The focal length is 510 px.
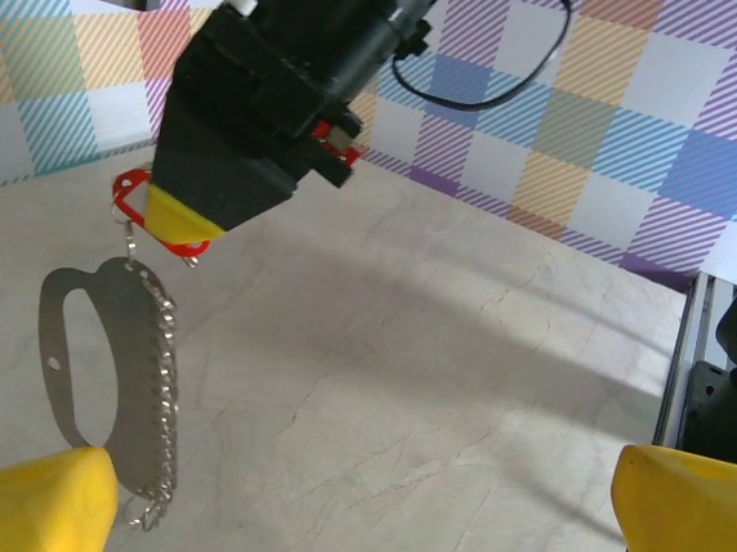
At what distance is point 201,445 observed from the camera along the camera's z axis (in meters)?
0.347

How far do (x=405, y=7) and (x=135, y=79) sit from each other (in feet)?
2.109

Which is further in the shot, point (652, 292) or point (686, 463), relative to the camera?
point (652, 292)

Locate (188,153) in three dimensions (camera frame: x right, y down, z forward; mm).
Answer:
(-68, -46, 190)

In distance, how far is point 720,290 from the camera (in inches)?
25.16

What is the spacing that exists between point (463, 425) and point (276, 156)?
0.282m

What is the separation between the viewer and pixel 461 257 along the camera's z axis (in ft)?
1.981

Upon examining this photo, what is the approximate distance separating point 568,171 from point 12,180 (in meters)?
0.727

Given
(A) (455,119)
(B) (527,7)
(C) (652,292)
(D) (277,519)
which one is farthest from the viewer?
(A) (455,119)

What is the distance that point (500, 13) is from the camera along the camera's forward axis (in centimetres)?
67.9

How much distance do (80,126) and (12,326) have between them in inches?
14.04

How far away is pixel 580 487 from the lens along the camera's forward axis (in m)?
0.369

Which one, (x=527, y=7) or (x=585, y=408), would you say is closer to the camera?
(x=585, y=408)

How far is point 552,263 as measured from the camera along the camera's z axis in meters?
0.629

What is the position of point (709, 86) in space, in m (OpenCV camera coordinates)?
(0.393, -0.218, 0.589)

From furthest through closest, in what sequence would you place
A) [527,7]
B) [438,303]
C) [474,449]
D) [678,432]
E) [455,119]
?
[455,119]
[527,7]
[438,303]
[678,432]
[474,449]

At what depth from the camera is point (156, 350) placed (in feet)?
0.728

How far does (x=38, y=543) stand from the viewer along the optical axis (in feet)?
0.236

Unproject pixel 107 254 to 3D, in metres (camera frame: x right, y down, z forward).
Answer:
(-0.264, -0.022, 0.505)

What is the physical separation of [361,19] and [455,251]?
1.485 ft

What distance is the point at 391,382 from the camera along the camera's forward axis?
42.4 cm

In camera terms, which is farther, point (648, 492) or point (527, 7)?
point (527, 7)

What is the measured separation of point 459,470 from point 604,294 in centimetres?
32.9
